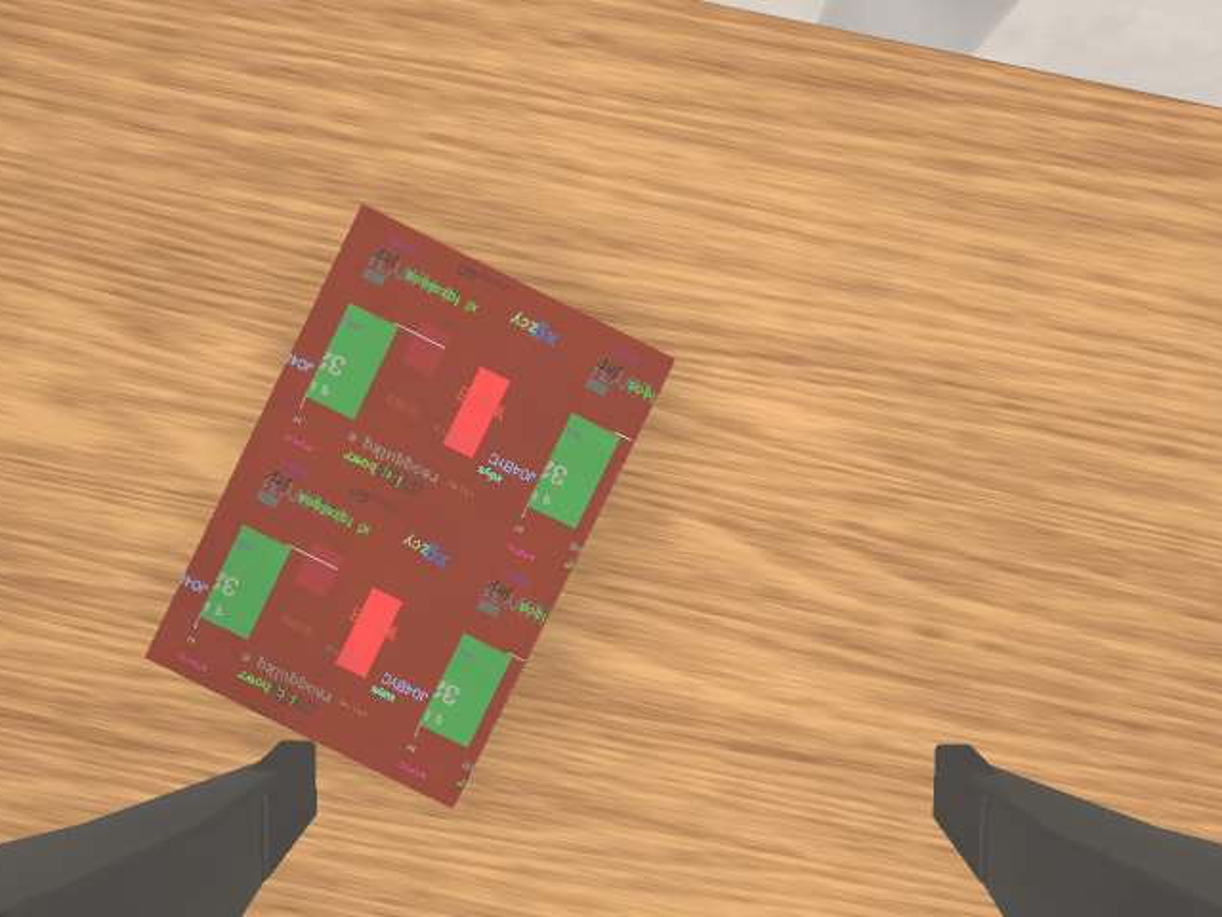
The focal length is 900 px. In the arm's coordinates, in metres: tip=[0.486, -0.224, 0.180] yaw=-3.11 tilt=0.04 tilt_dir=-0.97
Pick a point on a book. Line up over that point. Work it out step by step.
Book: at (409, 507)
Where the gripper would land: (641, 563)
Error right in the image ≈ -0.092 m
Error up in the image ≈ 0.026 m
Image right, in the arm's axes = (cos(yaw), sin(yaw)) = (cos(-3.11), sin(-3.11)) = (-1.000, -0.032)
Image up, in the arm's axes = (-sin(yaw), cos(yaw)) = (0.032, -1.000)
Move = error right × image right + error up × image up = -0.092 × (-1.000, -0.032) + 0.026 × (0.032, -1.000) = (0.093, -0.023) m
Target = tip + move = (0.486, -0.224) + (0.093, -0.023) = (0.579, -0.247) m
Length of the move = √(0.093² + (-0.023)²) = 0.096 m
Lined up already (within 0.02 m)? 0.096 ≥ 0.02, so no
